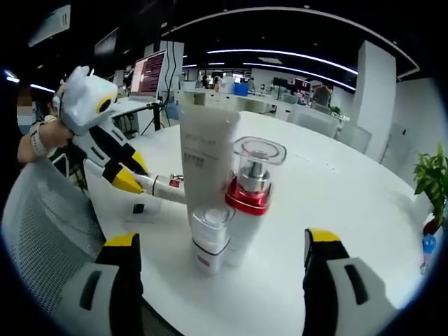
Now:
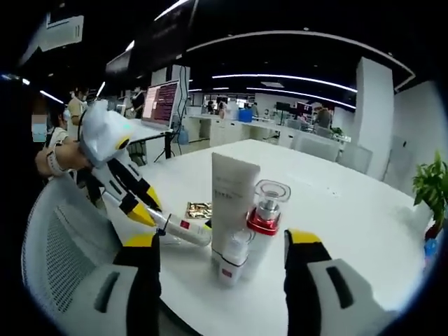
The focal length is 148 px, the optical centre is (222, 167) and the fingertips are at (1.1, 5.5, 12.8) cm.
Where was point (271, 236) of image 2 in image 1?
[260, 216]
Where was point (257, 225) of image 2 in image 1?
[239, 200]
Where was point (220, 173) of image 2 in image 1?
[190, 129]
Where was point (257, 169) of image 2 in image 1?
[237, 118]
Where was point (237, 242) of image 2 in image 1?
[210, 224]
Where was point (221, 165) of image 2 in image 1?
[191, 118]
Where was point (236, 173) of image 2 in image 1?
[209, 127]
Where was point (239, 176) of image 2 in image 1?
[214, 131]
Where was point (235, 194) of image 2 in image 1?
[208, 157]
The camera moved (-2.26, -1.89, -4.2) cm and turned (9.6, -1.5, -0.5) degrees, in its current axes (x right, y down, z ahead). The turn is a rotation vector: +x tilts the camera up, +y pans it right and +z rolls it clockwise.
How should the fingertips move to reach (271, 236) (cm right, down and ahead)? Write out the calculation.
Match in image 1: (260, 216)
Lens distortion: too large to triangulate
Depth by eye ≈ 14.4 cm
Right of the camera ≈ 5.5 cm
Down from the camera ≈ 7.6 cm
From the fingertips = (right, down, depth) − fingertips = (5.5, 7.6, 14.4) − (1.1, 5.5, 12.8) = (4.4, 2.1, 1.6) cm
Between the fingers? no
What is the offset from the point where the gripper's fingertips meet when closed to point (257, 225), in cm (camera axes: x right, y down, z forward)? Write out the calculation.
Match in image 1: (239, 200)
Lens distortion: too large to triangulate
Depth by eye ≈ 14.9 cm
Right of the camera ≈ 3.8 cm
Down from the camera ≈ 6.2 cm
From the fingertips = (right, down, depth) − fingertips = (3.8, 6.2, 14.9) − (1.1, 5.5, 12.8) = (2.7, 0.7, 2.1) cm
Between the fingers? no
